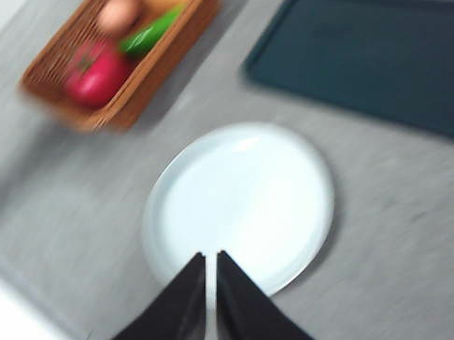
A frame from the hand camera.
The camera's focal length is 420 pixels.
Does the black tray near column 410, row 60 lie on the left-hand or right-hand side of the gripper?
right
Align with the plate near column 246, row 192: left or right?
right
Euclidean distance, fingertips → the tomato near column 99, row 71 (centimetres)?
approx. 42.0 centimetres
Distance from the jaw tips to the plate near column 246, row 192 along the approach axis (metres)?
approx. 0.281 metres
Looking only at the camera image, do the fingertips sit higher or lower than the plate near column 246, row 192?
lower
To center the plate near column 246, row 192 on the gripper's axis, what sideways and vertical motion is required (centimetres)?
right 3.7 centimetres, down 10.8 centimetres
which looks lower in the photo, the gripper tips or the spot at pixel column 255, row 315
the spot at pixel column 255, row 315
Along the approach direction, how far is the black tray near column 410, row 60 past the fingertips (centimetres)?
approx. 32.7 centimetres
